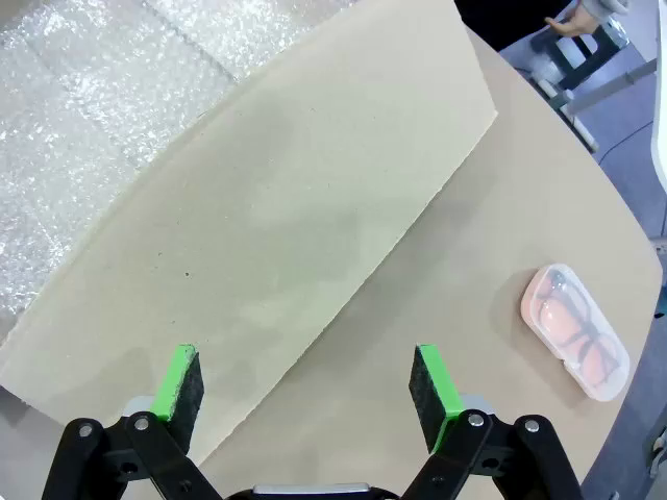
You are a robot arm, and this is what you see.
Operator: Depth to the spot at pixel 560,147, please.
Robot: 12.7 inches.
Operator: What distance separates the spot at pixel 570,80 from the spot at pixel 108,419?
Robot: 81.0 inches.
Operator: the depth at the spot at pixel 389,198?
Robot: 8.5 inches.
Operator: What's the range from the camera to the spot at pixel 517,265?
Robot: 11.5 inches.
